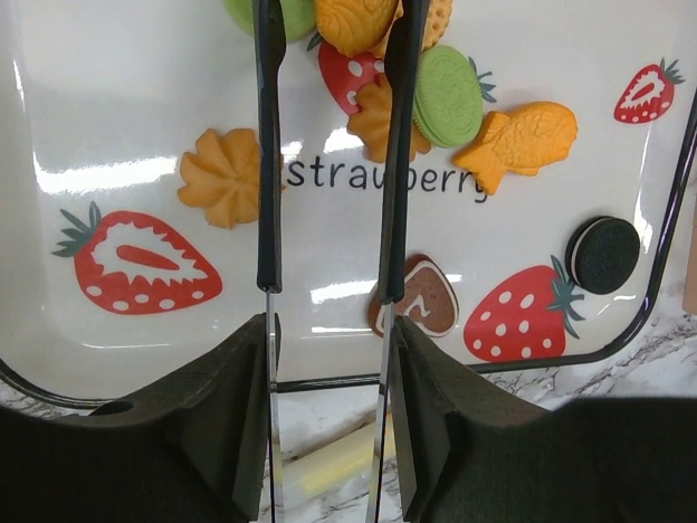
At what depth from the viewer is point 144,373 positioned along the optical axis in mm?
199

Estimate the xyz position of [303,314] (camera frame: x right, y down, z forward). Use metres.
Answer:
(-0.023, 0.026, 0.219)

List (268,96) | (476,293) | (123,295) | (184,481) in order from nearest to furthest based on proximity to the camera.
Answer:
(184,481) < (268,96) < (123,295) < (476,293)

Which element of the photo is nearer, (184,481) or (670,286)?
(184,481)

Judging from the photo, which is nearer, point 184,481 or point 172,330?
point 184,481

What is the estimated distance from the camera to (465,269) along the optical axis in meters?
0.24

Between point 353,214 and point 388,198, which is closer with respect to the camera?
point 388,198

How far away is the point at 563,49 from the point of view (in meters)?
0.22

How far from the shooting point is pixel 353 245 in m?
0.22

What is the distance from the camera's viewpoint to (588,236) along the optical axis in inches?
9.66

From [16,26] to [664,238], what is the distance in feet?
1.09

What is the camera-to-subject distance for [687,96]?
0.805ft

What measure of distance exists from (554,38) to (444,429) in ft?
0.75

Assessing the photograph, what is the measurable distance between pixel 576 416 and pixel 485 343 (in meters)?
0.23

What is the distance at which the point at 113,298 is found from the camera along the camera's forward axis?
19.0 centimetres

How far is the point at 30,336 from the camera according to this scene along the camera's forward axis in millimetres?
178

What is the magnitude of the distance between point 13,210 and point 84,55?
0.07 meters

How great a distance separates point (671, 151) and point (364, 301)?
0.663ft

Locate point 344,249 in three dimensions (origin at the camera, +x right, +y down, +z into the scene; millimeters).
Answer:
(-2, -6, 217)

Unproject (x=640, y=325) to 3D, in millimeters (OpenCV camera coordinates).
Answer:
(185, 41, 272)

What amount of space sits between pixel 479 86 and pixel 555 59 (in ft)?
0.17

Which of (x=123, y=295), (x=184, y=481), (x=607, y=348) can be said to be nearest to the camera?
(x=184, y=481)

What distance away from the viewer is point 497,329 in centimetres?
25.6
